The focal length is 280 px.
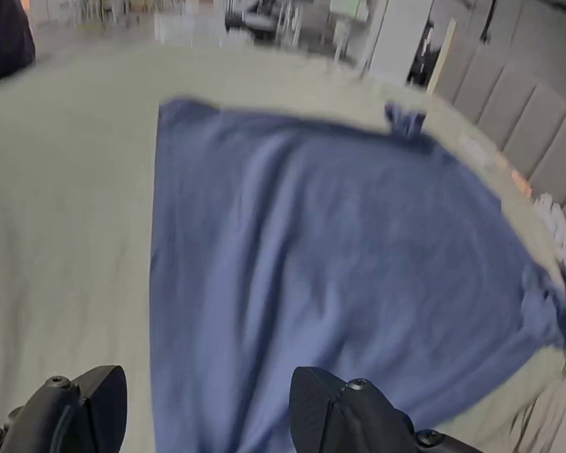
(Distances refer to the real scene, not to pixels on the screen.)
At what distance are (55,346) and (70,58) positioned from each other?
83.1cm

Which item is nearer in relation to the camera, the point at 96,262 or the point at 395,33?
the point at 96,262

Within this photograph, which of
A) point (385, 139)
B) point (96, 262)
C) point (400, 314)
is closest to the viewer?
point (96, 262)

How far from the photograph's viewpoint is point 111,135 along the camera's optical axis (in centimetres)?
31.4

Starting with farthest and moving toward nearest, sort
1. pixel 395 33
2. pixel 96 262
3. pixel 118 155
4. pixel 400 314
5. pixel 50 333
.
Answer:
pixel 395 33, pixel 118 155, pixel 400 314, pixel 96 262, pixel 50 333

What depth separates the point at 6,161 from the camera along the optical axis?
23.5cm

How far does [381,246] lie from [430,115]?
73.2cm

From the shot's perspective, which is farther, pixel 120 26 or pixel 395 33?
pixel 120 26

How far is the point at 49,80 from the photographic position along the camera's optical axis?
429mm

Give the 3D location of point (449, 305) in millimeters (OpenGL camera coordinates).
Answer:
(190, -80, -277)

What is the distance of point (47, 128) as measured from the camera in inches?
11.79

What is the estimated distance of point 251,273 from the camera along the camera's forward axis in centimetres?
22.6

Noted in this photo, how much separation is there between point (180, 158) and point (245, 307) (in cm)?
19.7

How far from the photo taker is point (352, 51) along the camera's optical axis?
377.7 cm

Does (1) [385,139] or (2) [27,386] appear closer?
(2) [27,386]

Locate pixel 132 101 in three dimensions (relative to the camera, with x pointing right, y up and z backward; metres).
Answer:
(-0.237, 0.217, -0.394)

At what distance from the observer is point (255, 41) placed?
2.731m

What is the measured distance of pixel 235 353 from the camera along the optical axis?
17.7cm

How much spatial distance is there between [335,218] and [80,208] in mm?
267

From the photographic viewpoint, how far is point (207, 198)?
274 mm

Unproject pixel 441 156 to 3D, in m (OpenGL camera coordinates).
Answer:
(0.366, 0.157, -0.578)

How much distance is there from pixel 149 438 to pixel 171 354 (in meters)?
0.060

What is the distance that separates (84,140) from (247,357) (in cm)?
33.4
